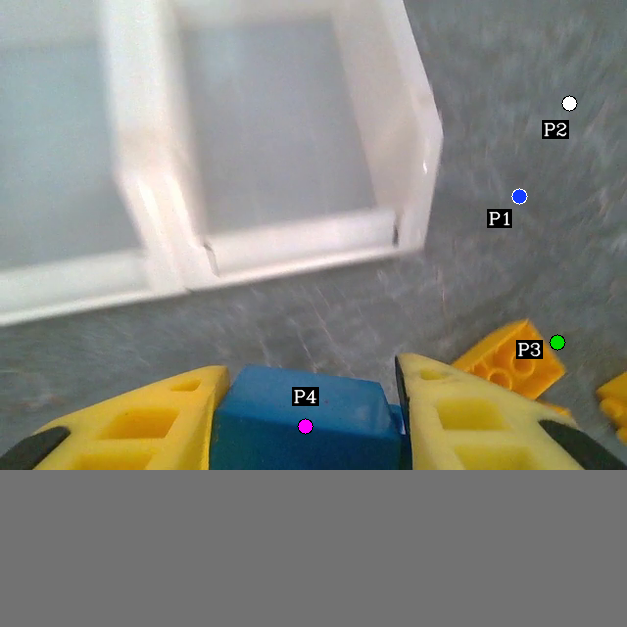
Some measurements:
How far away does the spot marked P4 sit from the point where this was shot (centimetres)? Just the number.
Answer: 7.3
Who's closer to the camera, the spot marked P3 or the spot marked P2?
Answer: spot marked P3
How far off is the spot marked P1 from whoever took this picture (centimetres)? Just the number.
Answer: 24.2
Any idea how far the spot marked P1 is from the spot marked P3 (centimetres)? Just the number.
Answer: 9.0
